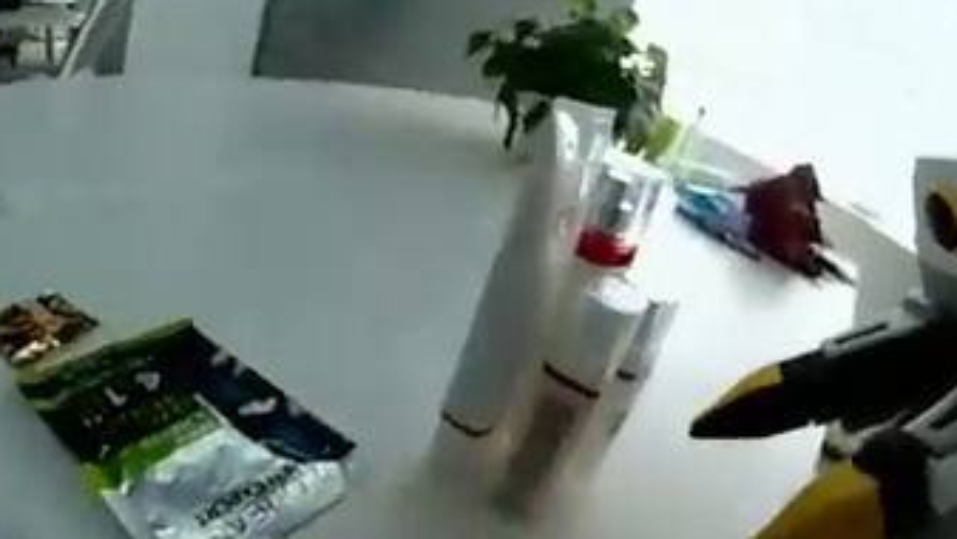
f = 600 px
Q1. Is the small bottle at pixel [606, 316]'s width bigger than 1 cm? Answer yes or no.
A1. yes

